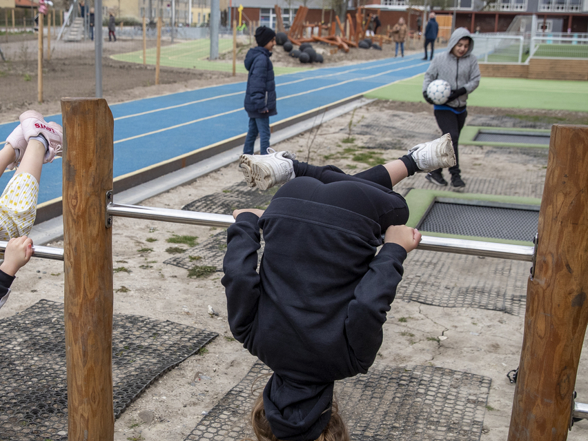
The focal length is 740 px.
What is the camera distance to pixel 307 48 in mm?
27452

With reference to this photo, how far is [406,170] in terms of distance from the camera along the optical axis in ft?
8.67

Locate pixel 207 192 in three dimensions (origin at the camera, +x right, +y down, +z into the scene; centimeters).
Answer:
(-94, -30, 787)

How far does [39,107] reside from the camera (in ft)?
42.9

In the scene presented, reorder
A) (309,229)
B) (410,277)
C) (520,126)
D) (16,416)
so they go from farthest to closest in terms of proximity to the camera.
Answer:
(520,126) > (410,277) > (16,416) > (309,229)

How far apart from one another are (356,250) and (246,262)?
0.33 meters

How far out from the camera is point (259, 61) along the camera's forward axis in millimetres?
9166

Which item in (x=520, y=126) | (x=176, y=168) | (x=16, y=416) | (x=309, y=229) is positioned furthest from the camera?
(x=520, y=126)

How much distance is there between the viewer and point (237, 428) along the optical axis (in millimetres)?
3260

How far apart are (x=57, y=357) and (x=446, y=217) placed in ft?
14.1

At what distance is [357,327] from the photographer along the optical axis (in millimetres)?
2069

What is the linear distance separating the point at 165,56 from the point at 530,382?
1135 inches

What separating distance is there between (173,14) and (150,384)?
48.3 meters

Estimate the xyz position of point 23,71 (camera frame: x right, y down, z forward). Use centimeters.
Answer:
(-744, -411, 1963)

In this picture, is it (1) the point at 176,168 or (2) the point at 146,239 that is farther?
(1) the point at 176,168

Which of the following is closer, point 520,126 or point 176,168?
point 176,168

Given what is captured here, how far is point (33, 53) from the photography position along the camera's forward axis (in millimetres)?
25346

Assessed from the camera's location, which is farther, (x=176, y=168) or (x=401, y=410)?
(x=176, y=168)

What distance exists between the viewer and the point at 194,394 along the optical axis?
356 cm

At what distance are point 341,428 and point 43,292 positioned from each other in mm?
2978

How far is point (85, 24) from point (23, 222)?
39.2 meters

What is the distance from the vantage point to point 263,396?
2337 millimetres

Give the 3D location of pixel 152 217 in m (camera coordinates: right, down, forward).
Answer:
(-0.51, -0.01, 2.63)
